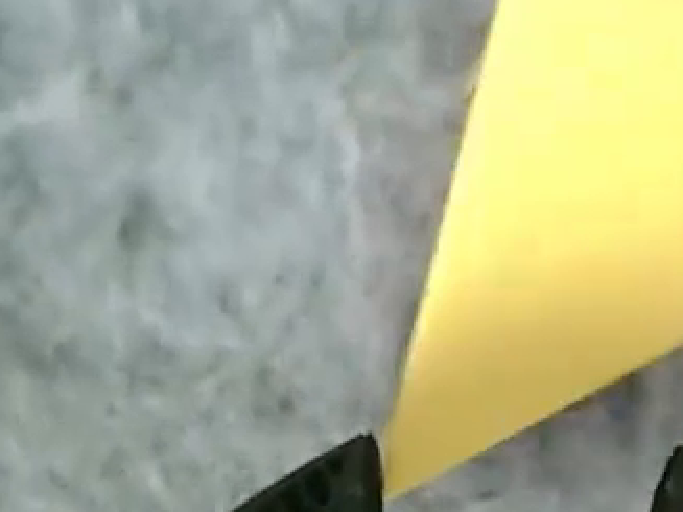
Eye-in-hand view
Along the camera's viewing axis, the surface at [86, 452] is 0.139 m out.
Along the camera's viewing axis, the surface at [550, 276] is 0.113 m out.
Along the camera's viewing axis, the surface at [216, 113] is 0.119 m out.
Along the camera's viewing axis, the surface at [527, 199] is 0.110 m out.
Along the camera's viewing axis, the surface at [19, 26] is 0.119 m out.
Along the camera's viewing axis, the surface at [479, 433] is 0.121 m out.
